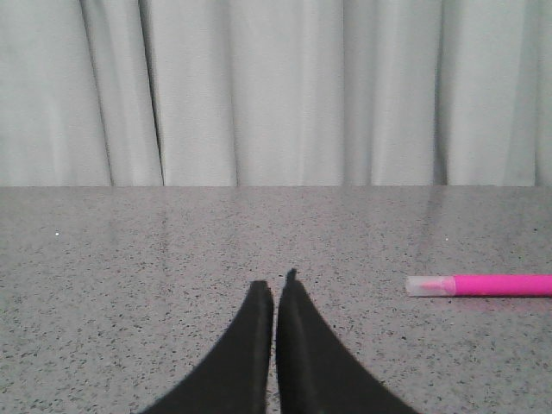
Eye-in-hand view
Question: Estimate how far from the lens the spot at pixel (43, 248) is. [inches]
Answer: About 16.7 in

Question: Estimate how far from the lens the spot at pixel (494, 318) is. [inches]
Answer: About 12.1 in

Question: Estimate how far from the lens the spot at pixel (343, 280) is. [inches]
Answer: About 14.1 in

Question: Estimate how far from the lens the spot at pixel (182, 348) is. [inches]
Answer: About 10.8 in

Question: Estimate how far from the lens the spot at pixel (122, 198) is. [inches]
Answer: About 22.5 in

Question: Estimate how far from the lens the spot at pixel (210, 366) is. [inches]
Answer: About 2.9 in

